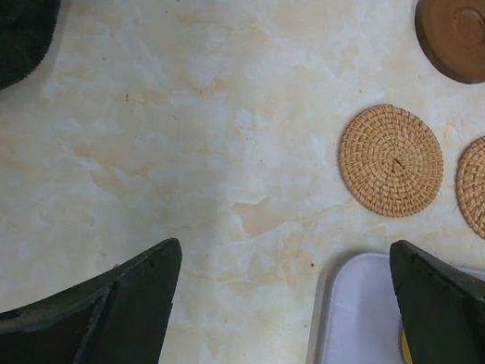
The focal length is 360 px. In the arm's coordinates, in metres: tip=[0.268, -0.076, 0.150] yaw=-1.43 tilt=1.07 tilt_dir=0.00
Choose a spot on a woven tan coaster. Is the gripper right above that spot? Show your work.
Woven tan coaster: at (391, 158)
Spot straight below the gripper: (247, 259)
Gap right in the image ~ 0.123 m
Gap up in the image ~ 0.086 m
Image right, in the arm's axes = (cos(yaw), sin(yaw)) = (cos(-1.43), sin(-1.43)) = (0.140, -0.990)
Image up, in the arm's axes = (-sin(yaw), cos(yaw)) = (0.990, 0.140)
Move = gap right * image right + gap up * image up = 0.123 * (0.140, -0.990) + 0.086 * (0.990, 0.140) = (0.102, -0.110) m
New position = tip + move = (0.268, -0.076) + (0.102, -0.110) = (0.370, -0.186) m
Distance to move = sqrt(0.102**2 + (-0.110)**2) = 0.150 m
Lined up (within 0.02 m)? 0.150 >= 0.02, so no
